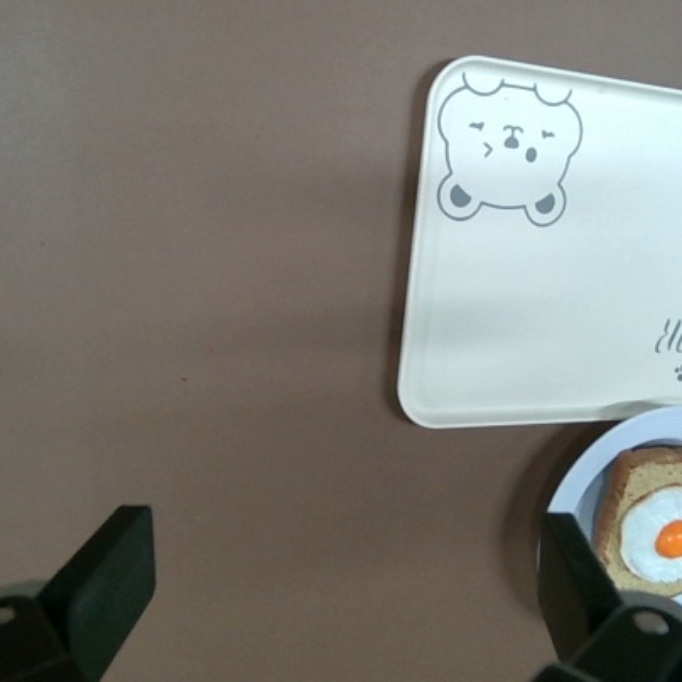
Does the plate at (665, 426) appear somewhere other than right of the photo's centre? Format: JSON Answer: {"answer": "no"}
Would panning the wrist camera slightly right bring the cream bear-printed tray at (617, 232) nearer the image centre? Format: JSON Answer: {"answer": "yes"}
